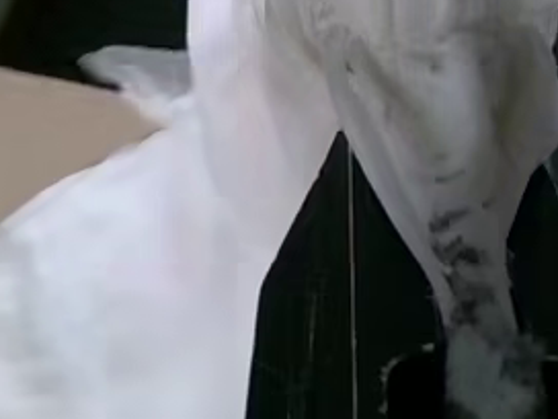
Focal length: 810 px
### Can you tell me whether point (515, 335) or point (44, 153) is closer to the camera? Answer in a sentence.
Point (515, 335) is closest.

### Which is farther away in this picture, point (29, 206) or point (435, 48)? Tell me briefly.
Farther: point (29, 206)

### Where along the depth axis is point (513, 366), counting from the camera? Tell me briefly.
Somewhere near 64 mm.

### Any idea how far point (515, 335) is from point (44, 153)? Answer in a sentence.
It's about 315 mm.

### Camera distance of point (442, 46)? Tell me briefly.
Roughly 66 mm.

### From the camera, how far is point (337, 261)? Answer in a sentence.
Its depth is about 66 mm.

